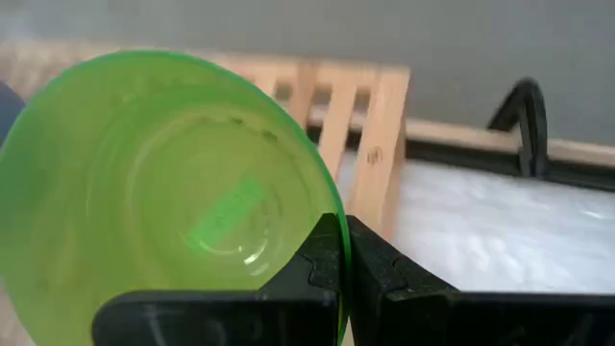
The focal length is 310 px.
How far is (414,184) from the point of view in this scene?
0.294 m

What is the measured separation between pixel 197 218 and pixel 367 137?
98mm

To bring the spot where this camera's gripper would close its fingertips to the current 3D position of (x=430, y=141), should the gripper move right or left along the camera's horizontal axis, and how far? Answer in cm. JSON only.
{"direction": "right", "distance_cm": 9.7}

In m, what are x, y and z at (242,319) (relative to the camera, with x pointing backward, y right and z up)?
(-0.035, -0.008, -0.016)

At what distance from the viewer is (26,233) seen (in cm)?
12.3

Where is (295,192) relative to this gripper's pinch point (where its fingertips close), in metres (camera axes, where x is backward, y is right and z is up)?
(-0.025, -0.017, 0.011)

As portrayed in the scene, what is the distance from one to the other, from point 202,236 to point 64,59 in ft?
0.809

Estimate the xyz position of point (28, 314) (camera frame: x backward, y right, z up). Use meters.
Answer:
(-0.119, -0.109, -0.054)

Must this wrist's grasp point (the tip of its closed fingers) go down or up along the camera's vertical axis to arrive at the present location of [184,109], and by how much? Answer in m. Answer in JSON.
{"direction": "up", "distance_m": 0.046}

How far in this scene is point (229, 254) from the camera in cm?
14.3

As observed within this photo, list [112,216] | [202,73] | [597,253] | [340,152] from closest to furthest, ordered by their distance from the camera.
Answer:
1. [202,73]
2. [112,216]
3. [340,152]
4. [597,253]

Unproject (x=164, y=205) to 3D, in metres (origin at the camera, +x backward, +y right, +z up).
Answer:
(-0.142, -0.067, -0.014)

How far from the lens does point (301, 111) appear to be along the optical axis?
190 mm

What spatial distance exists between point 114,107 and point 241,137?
51mm

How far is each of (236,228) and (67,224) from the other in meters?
0.071

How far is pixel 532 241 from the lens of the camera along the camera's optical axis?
11.31 inches

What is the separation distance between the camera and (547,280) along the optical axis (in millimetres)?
277

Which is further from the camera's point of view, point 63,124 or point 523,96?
point 523,96

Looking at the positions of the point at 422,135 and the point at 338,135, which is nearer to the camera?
the point at 338,135

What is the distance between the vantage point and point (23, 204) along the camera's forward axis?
122 millimetres

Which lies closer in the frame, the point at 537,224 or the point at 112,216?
the point at 112,216

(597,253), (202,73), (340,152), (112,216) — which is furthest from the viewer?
(597,253)

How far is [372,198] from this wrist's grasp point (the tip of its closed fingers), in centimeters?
6.0

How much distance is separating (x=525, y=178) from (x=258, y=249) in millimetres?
266

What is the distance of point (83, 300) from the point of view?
130 mm

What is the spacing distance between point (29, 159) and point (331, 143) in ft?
0.444

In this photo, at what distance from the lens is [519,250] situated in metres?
0.288
